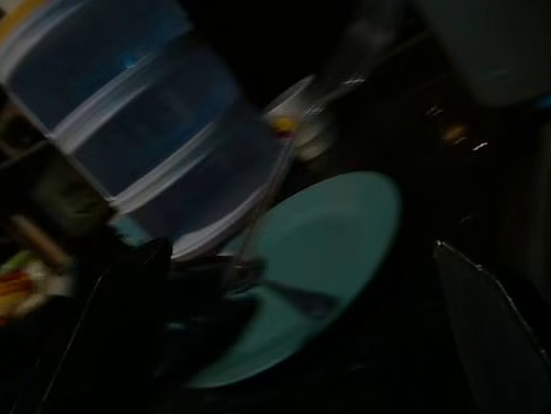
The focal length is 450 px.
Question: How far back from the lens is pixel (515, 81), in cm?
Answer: 33.9 centimeters

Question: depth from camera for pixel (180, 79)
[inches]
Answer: 21.6 inches

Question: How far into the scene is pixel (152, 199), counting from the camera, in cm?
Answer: 55.9 centimeters

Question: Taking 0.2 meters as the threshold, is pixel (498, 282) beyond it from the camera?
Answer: nope

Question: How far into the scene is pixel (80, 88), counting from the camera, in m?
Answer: 0.515 meters

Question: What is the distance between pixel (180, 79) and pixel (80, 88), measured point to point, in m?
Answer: 0.119 meters

